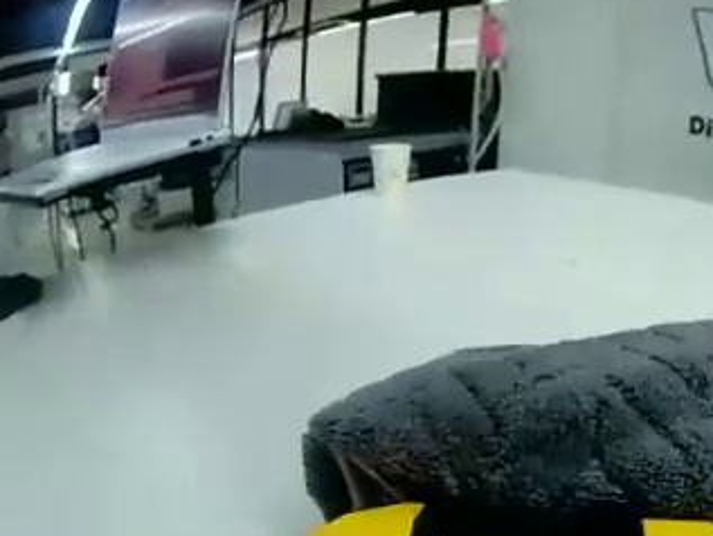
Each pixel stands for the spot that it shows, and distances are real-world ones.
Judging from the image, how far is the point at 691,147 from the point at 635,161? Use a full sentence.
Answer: Going straight from the point at 691,147 to the point at 635,161 covers 0.34 m.
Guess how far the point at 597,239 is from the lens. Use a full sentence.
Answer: The camera is separated from the point at 597,239 by 0.53 m.
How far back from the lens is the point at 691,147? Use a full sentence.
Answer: The image puts the point at 691,147 at a depth of 2.01 m.
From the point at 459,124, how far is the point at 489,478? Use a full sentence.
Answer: A straight line from the point at 459,124 to the point at 489,478 would be 3.05 m long.
